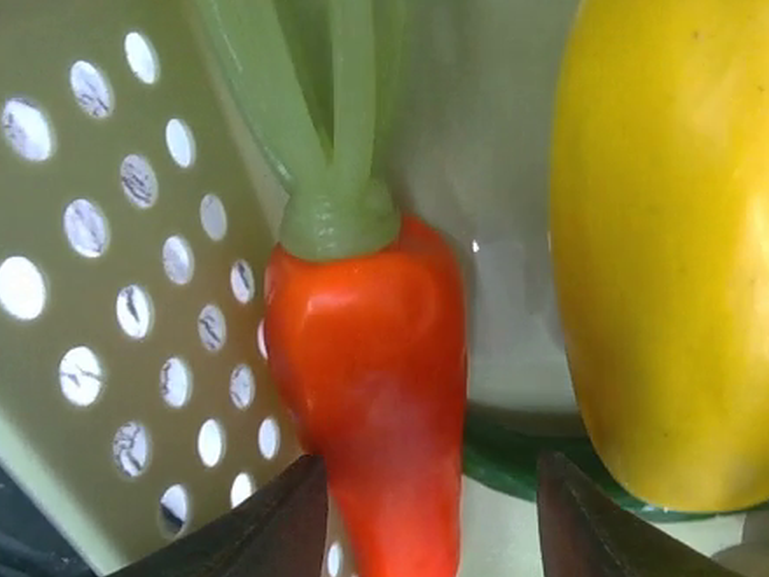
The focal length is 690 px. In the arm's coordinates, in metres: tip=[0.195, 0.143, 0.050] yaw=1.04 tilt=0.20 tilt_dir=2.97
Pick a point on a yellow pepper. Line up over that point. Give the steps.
Yellow pepper: pixel (757, 100)
Spot straight below the gripper: (429, 465)
Offset right in the picture ≈ 0.044 m
Offset up in the picture ≈ 0.083 m
Picture right, in the arm's axes = (cos(yaw), sin(yaw)) = (cos(1.04), sin(1.04)) = (0.506, 0.862)
Picture up, in the arm's axes = (-sin(yaw), cos(yaw)) = (-0.862, 0.506)
Move = offset right × picture right + offset up × picture up = 0.044 × (0.506, 0.862) + 0.083 × (-0.862, 0.506) = (-0.049, 0.080) m
New position = tip + move = (0.195, 0.143) + (-0.049, 0.080) = (0.146, 0.223) m
Length of the move = √((-0.049)² + 0.080²) = 0.094 m
Already lined up (within 0.02 m)? 0.094 ≥ 0.02, so no
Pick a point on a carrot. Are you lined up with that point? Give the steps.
Carrot: pixel (366, 327)
Spot straight below the gripper: (429, 465)
Offset right in the picture ≈ -0.010 m
Offset up in the picture ≈ 0.038 m
Picture right, in the arm's axes = (cos(yaw), sin(yaw)) = (cos(1.04), sin(1.04)) = (0.506, 0.862)
Picture up, in the arm's axes = (-sin(yaw), cos(yaw)) = (-0.862, 0.506)
Move = offset right × picture right + offset up × picture up = -0.010 × (0.506, 0.862) + 0.038 × (-0.862, 0.506) = (-0.038, 0.011) m
New position = tip + move = (0.195, 0.143) + (-0.038, 0.011) = (0.157, 0.154) m
Length of the move = √((-0.038)² + 0.011²) = 0.040 m
Lined up (within 0.02 m)? 0.040 ≥ 0.02, so no
